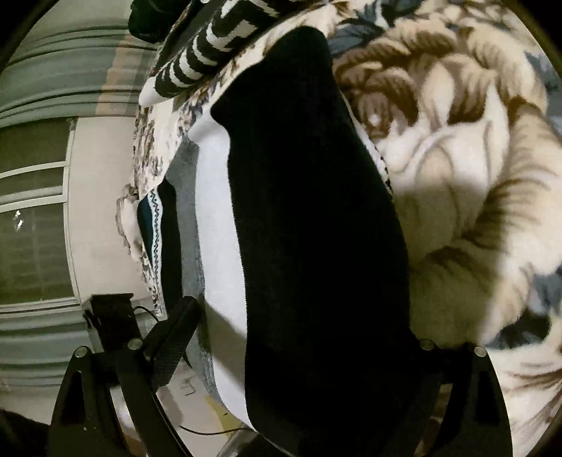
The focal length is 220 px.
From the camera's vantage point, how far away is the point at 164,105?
464mm

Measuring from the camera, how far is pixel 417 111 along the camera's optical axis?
0.087m

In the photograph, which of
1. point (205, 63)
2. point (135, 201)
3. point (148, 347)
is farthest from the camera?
point (135, 201)

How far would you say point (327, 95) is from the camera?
3.79 inches

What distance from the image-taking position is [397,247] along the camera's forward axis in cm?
9.2

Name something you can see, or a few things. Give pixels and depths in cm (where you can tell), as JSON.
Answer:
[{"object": "cable", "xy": [147, 310]}, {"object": "black-and-white striped garment", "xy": [210, 52], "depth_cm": 18.5}, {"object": "floral fleece blanket", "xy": [456, 158], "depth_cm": 7.8}]

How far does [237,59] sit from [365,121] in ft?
0.605

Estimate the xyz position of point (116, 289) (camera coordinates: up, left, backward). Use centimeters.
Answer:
(-35.6, 112.2, -118.9)

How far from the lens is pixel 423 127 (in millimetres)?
87

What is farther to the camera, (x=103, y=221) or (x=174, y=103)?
(x=103, y=221)

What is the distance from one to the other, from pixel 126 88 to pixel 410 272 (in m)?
1.796

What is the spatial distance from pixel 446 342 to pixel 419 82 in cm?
14.6

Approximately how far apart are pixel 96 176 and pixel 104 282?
702mm

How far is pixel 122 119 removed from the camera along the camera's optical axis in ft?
3.476

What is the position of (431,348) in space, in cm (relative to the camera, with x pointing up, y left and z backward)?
(-4.6, -6.3, -6.7)

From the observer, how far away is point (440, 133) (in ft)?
0.265

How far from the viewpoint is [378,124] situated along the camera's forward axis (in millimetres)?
106

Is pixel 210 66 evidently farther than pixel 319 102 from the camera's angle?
Yes
